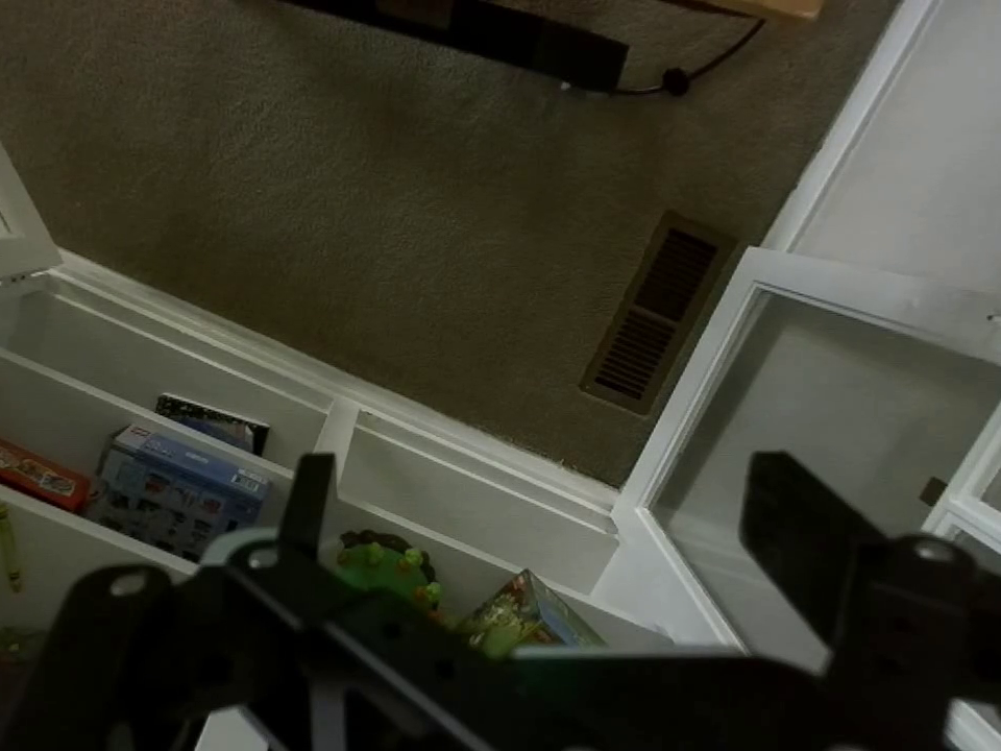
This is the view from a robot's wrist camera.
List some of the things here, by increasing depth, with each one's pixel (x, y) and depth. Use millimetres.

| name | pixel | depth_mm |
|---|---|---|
| blue box | [162, 491] | 923 |
| green toy | [368, 560] | 944 |
| brown floor vent | [683, 260] | 1242 |

